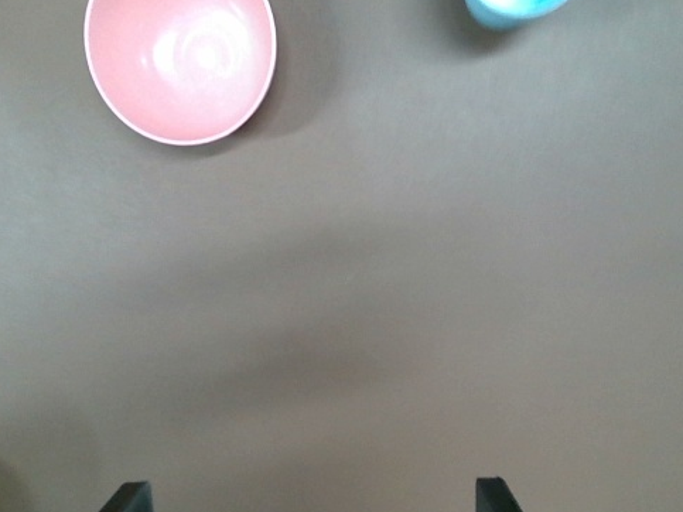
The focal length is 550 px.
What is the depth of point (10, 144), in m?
0.448
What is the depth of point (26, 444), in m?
0.518
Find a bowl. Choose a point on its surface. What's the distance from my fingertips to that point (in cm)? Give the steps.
Where the fingertips would meet: pixel (316, 485), depth: about 16.4 cm
Bowl: pixel (181, 33), depth: about 40.2 cm
Ahead = object depth - fingertip depth = 40.2 - 16.4 = 23.8 cm
Right of the fingertips: about -11.6 cm
Down from the fingertips: about -24.7 cm
Total distance = sqrt(ahead^2 + right^2 + down^2) = sqrt(23.8^2 + (-11.6)^2 + (-24.7)^2) = 36.2 cm
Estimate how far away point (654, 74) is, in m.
0.385
